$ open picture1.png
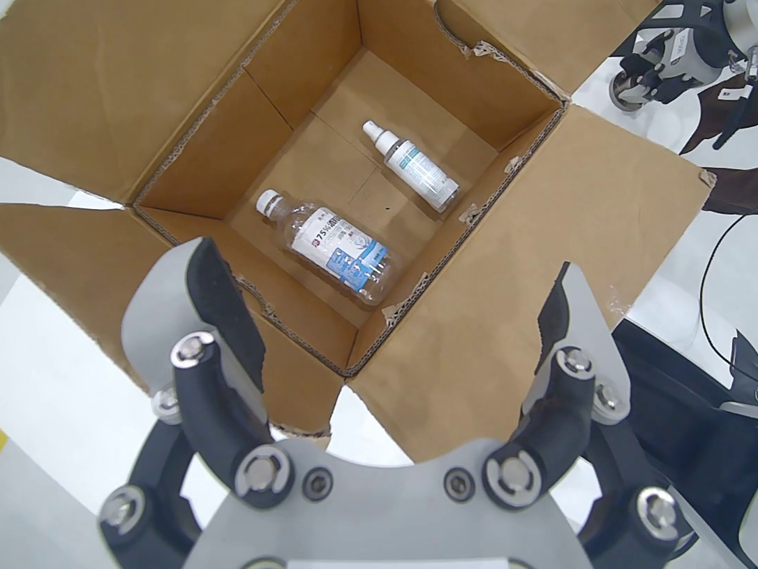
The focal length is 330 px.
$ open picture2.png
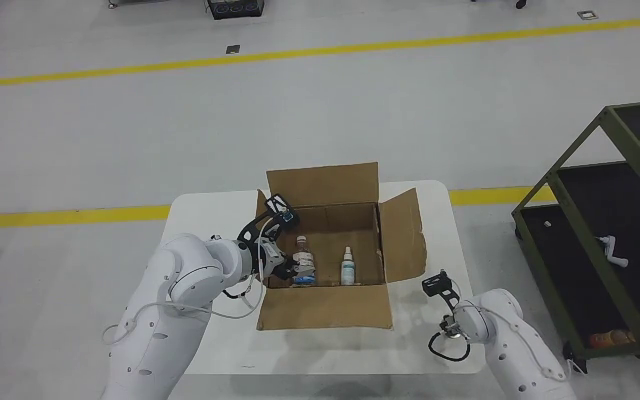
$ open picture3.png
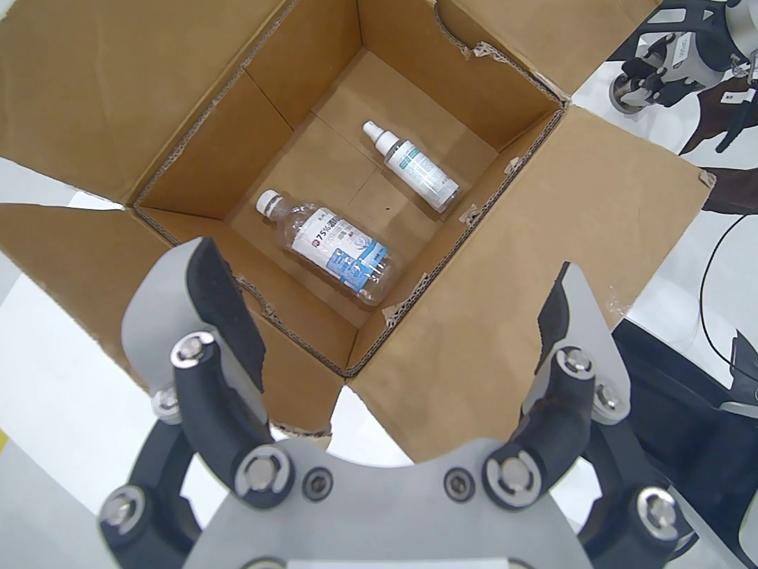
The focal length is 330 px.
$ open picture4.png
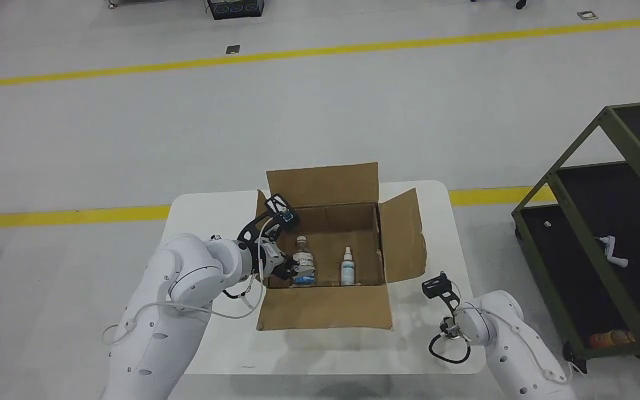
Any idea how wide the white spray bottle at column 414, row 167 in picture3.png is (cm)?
4.0 centimeters

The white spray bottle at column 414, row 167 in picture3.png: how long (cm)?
14.2 centimeters

